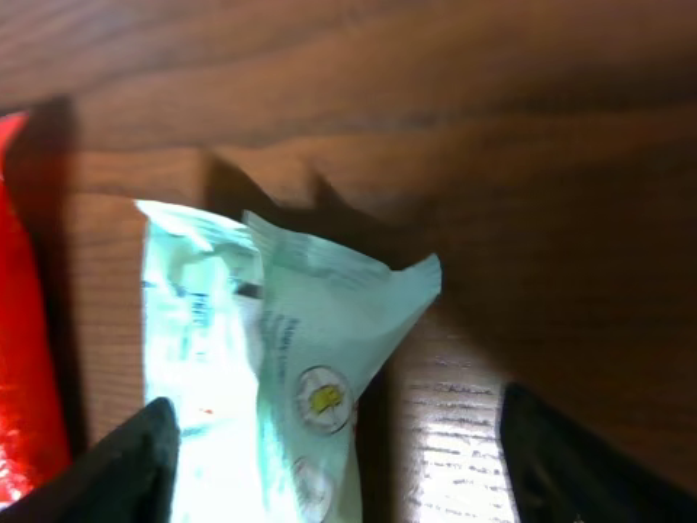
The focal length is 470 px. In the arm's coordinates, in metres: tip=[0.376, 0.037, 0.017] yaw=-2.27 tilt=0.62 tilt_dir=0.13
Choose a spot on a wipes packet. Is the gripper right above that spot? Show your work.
Wipes packet: pixel (280, 314)
Spot straight below the gripper: (325, 432)
Gap right in the image ≈ -0.009 m
Gap up in the image ≈ 0.024 m
Image right, in the arm's axes = (cos(yaw), sin(yaw)) = (cos(-2.27), sin(-2.27)) = (-0.644, -0.765)
Image up, in the arm's axes = (-sin(yaw), cos(yaw)) = (0.765, -0.644)
Move = gap right × image right + gap up × image up = -0.009 × (-0.644, -0.765) + 0.024 × (0.765, -0.644) = (0.024, -0.009) m
New position = tip + move = (0.376, 0.037) + (0.024, -0.009) = (0.400, 0.028) m
Length of the move = √(0.024² + (-0.009)²) = 0.026 m
Lined up (within 0.02 m)? 0.026 ≥ 0.02, so no
